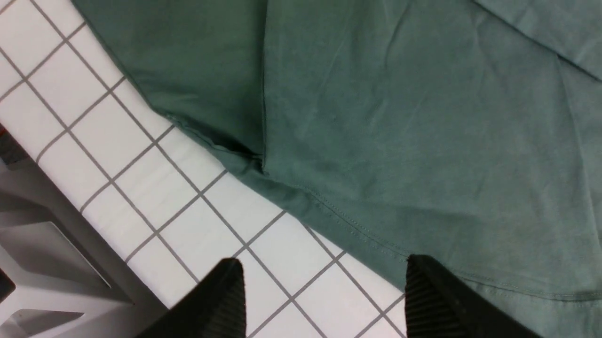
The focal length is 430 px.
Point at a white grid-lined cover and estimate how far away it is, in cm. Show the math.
Position in the image: (141, 187)
Edge pixels: (122, 258), (212, 157)
Size in pixels = √((212 − 122)² + (258 − 157)²) = 135 px
Physical size ≈ 9.6 cm
Distance = focal length × physical size ÷ size in pixels = 430 × 9.6 ÷ 135 = 30.6 cm
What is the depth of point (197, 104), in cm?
29.8
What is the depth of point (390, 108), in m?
0.287
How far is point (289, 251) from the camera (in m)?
0.295
